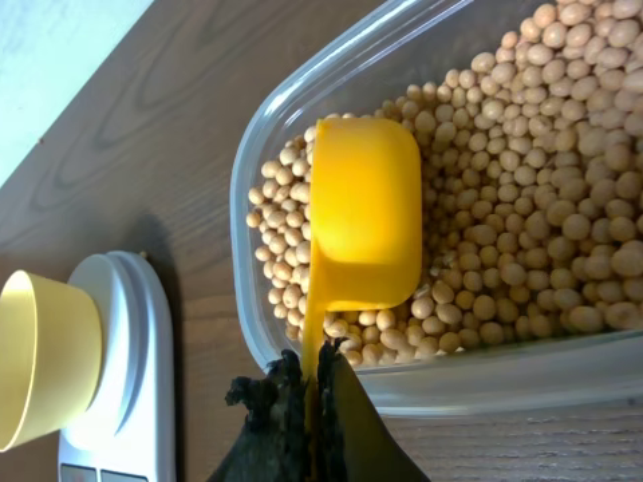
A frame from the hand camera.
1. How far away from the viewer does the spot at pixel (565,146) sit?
13.1 cm
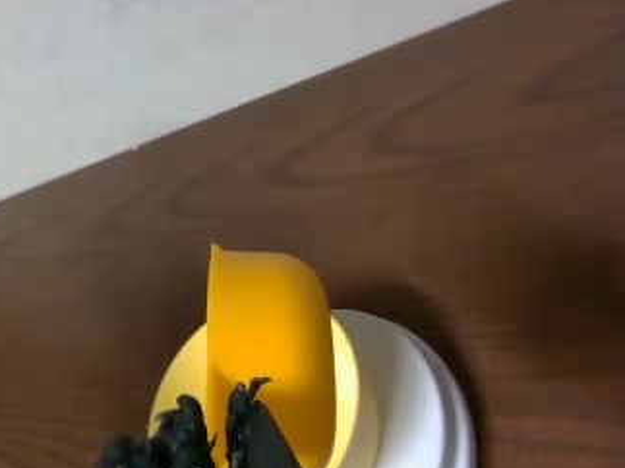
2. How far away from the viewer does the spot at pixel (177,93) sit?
59.3 cm
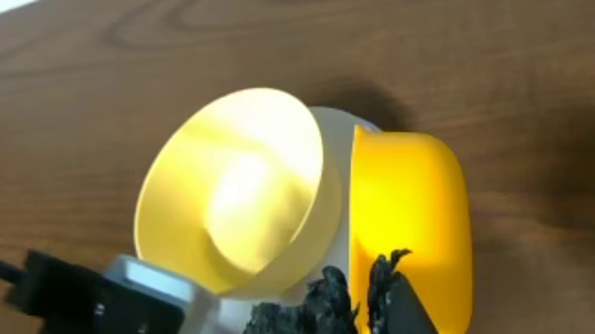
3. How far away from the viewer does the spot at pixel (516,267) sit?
30.7 cm
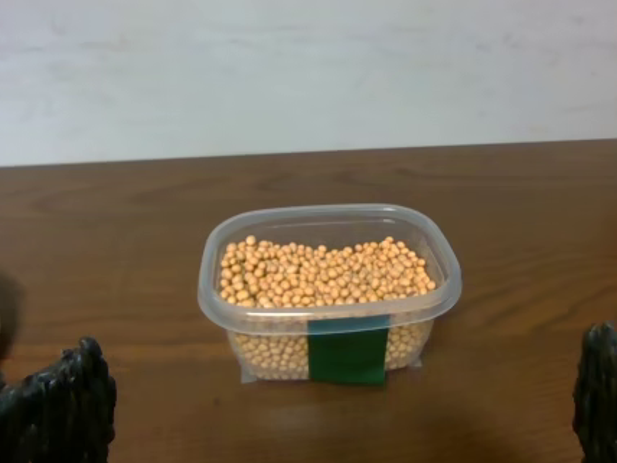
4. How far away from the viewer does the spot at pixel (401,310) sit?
25.9 cm
